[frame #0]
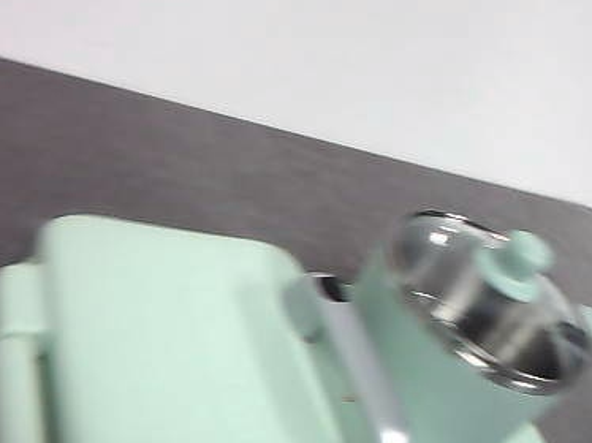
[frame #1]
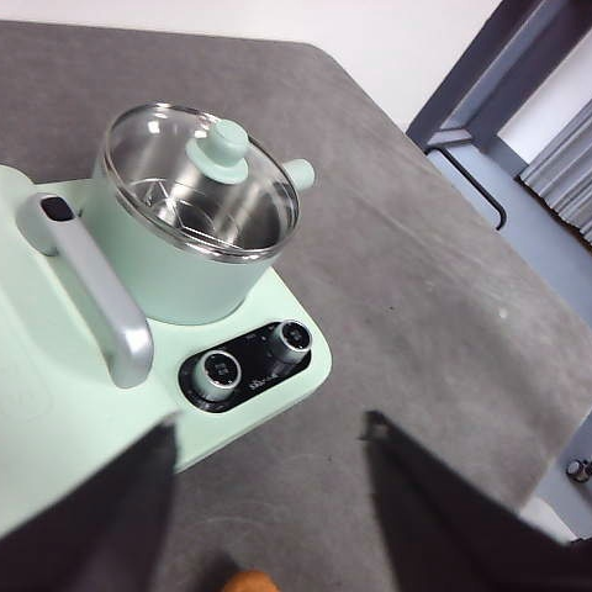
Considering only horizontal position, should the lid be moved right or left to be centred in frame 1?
right
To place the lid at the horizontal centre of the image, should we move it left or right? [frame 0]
left
